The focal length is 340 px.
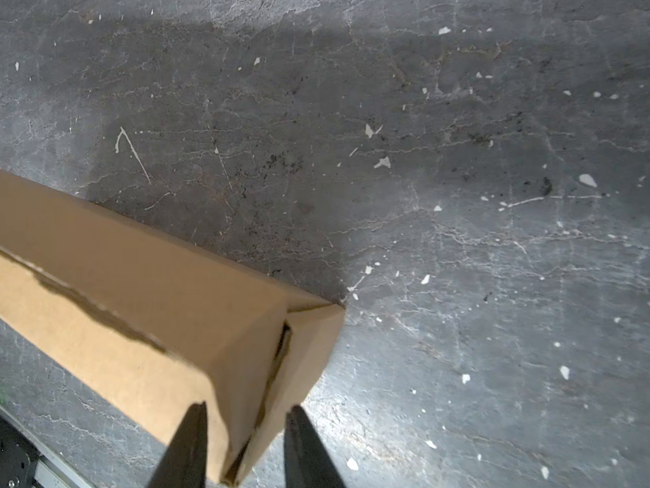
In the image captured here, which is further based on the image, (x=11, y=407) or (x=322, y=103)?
(x=11, y=407)

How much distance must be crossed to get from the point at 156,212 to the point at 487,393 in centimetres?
28.6

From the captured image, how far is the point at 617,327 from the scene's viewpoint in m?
0.23

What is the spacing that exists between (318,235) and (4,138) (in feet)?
1.37

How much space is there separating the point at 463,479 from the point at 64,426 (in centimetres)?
37.1

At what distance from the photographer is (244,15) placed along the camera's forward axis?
277 mm

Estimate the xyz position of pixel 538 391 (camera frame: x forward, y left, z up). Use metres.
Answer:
(0.242, -0.122, -0.081)

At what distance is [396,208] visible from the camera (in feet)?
0.84

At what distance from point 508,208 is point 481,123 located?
54mm

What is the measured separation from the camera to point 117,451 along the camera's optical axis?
0.30 m

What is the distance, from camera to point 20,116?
33.5 cm

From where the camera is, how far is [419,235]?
253 millimetres

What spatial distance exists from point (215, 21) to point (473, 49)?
207 mm

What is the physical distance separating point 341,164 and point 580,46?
149mm

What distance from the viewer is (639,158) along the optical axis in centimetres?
23.3

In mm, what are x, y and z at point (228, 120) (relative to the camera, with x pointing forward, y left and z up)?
(280, 85, 100)

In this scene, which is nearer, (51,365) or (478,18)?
(478,18)

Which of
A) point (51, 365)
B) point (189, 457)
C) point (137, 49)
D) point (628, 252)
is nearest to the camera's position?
point (189, 457)

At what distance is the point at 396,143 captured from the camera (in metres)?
0.26

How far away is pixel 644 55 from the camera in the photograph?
0.23 m

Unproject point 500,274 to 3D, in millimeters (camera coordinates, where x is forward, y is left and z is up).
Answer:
(245, -105, -17)

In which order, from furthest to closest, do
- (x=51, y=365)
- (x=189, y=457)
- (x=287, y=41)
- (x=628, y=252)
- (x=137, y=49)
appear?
(x=51, y=365) > (x=137, y=49) > (x=287, y=41) > (x=628, y=252) > (x=189, y=457)
